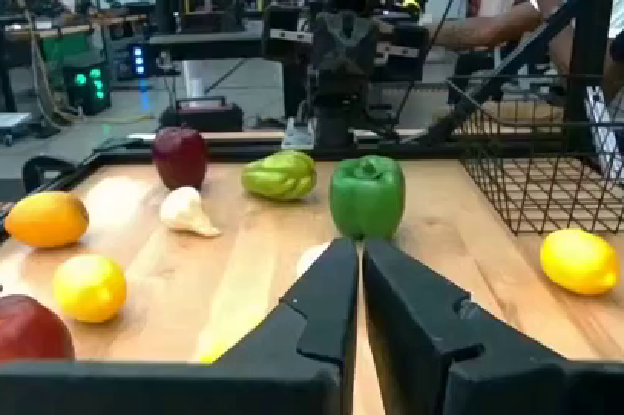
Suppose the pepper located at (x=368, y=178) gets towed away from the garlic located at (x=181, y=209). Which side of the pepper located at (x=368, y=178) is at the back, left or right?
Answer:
left
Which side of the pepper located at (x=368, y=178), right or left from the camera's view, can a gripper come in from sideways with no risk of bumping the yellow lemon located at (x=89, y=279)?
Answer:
right
